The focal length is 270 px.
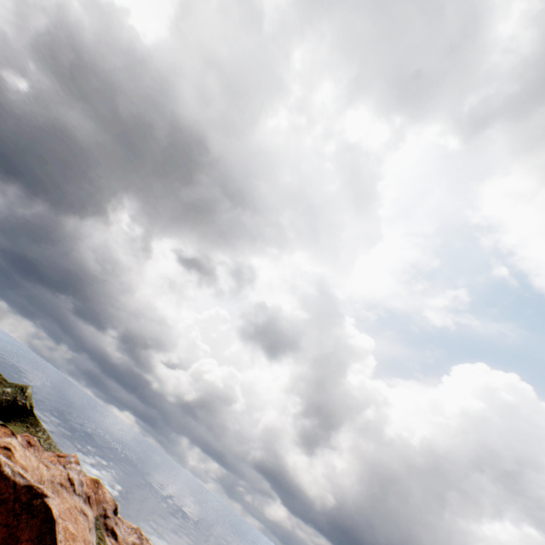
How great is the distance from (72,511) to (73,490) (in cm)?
269

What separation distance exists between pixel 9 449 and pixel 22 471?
110 inches

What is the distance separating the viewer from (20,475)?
23.3 m

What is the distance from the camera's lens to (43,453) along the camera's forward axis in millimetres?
30859

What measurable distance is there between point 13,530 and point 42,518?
1804 mm

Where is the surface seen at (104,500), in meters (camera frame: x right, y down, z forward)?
(-22.45, 30.41, 36.38)

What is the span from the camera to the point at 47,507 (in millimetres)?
22281

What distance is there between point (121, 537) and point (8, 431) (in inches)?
863

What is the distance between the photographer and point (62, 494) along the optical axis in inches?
1146

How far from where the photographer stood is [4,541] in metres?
20.5

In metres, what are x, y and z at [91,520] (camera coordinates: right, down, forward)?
(-21.44, 29.41, 32.28)

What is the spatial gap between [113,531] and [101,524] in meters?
2.76

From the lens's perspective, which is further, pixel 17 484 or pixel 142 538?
pixel 142 538

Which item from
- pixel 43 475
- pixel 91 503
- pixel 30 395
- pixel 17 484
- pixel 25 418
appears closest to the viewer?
pixel 17 484

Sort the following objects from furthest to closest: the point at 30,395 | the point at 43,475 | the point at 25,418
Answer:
1. the point at 30,395
2. the point at 25,418
3. the point at 43,475

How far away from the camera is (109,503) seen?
1448 inches

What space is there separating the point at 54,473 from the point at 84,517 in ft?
19.9

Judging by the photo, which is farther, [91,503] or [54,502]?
[91,503]

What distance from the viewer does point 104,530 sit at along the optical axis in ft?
113

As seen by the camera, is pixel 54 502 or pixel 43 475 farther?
pixel 43 475

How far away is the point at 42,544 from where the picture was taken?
20953 millimetres

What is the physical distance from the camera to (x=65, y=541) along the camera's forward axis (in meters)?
23.8

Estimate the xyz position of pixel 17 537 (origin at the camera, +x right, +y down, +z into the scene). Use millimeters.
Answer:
(-19494, 20275, 20828)
